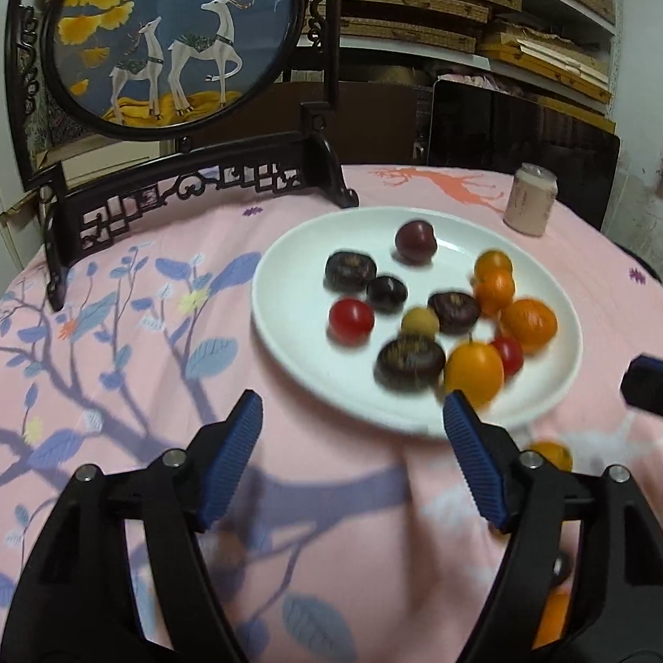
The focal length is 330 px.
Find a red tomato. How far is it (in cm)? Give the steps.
Position in the image: (350, 318)
Edge pixels: (328, 321), (374, 321)
Size in pixels = 374 - 328 = 46 px
Real size ≈ 2.9 cm
Distance from the camera = focal length * real size / size in pixels = 330 * 2.9 / 46 = 20.8 cm
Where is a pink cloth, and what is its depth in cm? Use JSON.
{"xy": [352, 546], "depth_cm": 12.8}
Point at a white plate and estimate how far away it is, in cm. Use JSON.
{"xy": [291, 301], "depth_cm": 24.2}
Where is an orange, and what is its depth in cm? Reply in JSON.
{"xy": [530, 320], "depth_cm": 20.8}
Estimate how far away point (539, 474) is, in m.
0.065
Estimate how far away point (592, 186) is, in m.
1.232
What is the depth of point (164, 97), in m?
0.254
